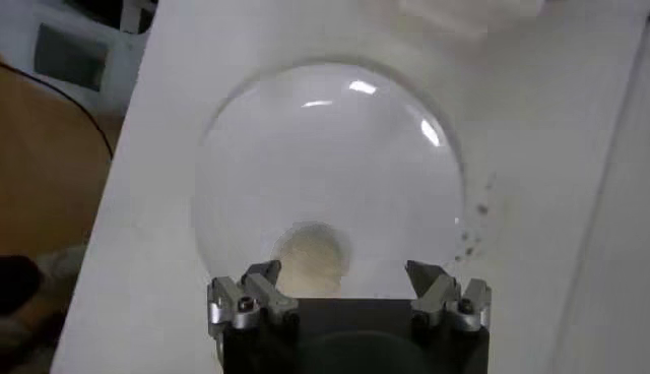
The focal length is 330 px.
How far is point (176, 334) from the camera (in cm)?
38.7
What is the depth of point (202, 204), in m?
0.371
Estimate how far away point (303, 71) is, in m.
0.367
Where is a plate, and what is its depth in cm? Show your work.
Position in the image: (335, 162)
Edge pixels: (196, 178), (461, 181)
Apparent size = √((461 − 196)² + (181 − 178)²) = 265 px
Physical size ≈ 30.5 cm
Depth = focal length × physical size / apparent size = 330 × 30.5 / 265 = 38.0 cm
